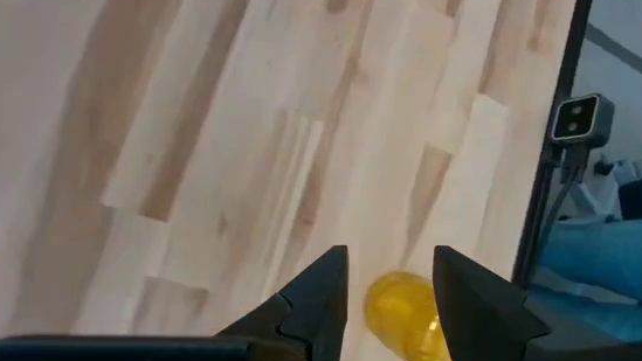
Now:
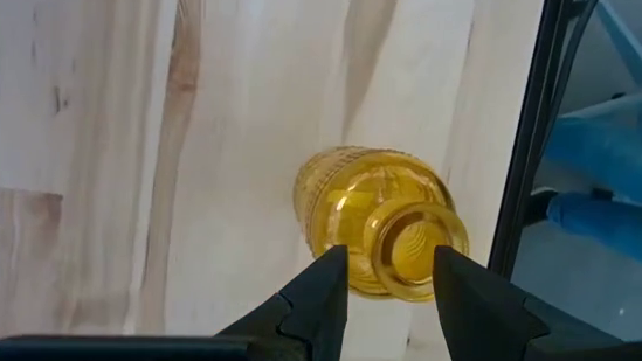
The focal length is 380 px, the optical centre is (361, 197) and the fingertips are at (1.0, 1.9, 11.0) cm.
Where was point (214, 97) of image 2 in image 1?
[324, 229]
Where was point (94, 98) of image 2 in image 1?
[245, 225]
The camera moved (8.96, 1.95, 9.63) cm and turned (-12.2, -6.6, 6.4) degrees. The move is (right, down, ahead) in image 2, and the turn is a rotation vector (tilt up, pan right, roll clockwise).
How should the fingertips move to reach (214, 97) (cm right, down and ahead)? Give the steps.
Same point in image 1: (324, 229)
Lens distortion: small
Corrected for the turn = (324, 229) rotated by (12.2, 6.6, -6.4) degrees = (367, 149)
Shift in x = 367 - 214 = 153 px
Pixels from centre = 367 - 361 = 6 px
Depth = (focal length × move right - pixels from centre × move ahead) / shift = (380 × 8.96 - 6 × 9.63) / 153 = (3404.8 - 57.78) / 153 = 3347.02 / 153 = 21.9 cm
Right of the camera = (x - centre x) × depth / focal length = (214 - 361) × 21.9 / 380 = -8.5 cm
Down from the camera = (y - centre y) × depth / focal length = (97 - 197) × 21.9 / 380 = -5.8 cm
Offset = (right, down, depth) - fingertips = (-8.5, -5.8, 21.9) - (1.0, 1.9, 11.0) = (-9.5, -7.7, 10.9) cm
Between the fingers? no
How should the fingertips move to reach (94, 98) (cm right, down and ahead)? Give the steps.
Same point in image 1: (245, 225)
Lens distortion: small
Corrected for the turn = (245, 225) rotated by (12.2, 6.6, -6.4) degrees = (290, 154)
Shift in x = 290 - 94 = 196 px
Pixels from centre = 290 - 361 = -71 px
Depth = (focal length × move right - pixels from centre × move ahead) / shift = (380 × 8.96 - (-71) × 9.63) / 196 = (3404.8 - (-683.73)) / 196 = 4088.53 / 196 = 20.9 cm
Right of the camera ≈ -14.9 cm
Down from the camera ≈ -5.5 cm
Offset = (right, down, depth) - fingertips = (-14.9, -5.5, 20.9) - (1.0, 1.9, 11.0) = (-15.9, -7.4, 9.9) cm
Between the fingers? no
